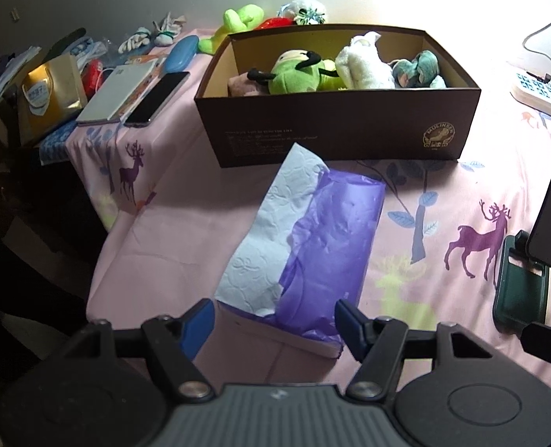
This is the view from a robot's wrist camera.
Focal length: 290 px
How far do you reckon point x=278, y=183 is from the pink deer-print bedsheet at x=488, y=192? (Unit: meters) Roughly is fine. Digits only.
0.27
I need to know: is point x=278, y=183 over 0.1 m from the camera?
Yes.
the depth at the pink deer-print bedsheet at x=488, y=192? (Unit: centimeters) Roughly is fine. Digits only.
29
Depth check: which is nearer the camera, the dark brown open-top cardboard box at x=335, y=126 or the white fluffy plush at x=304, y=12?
dark brown open-top cardboard box
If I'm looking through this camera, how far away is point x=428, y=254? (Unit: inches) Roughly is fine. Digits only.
10
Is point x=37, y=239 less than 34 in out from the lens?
No.
